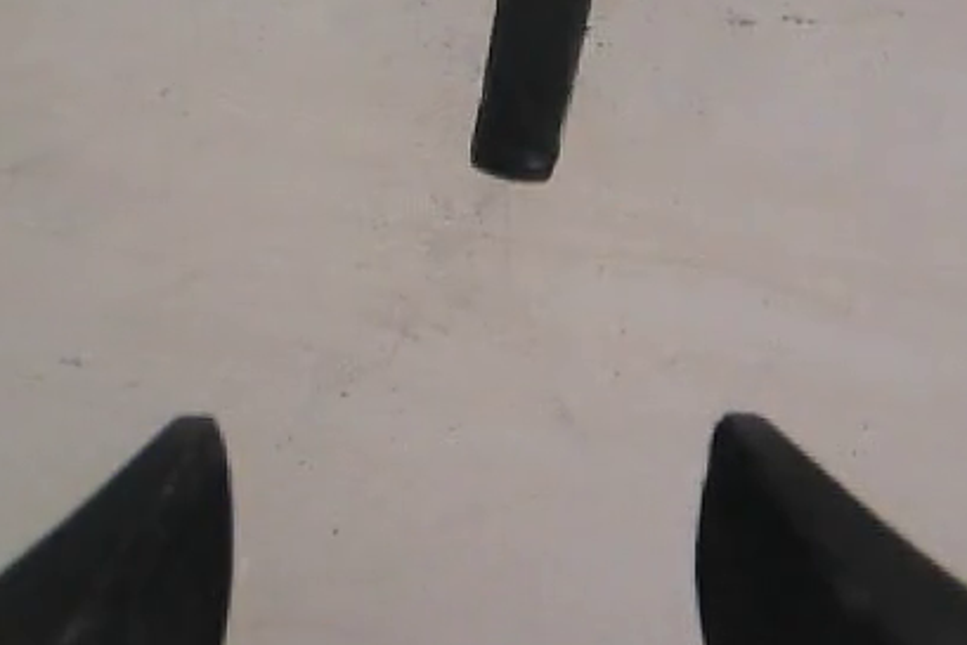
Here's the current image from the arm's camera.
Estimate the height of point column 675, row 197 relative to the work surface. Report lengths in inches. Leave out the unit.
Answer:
0.0
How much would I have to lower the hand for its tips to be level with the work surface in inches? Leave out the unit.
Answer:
7.6
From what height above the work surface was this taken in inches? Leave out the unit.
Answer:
12.4
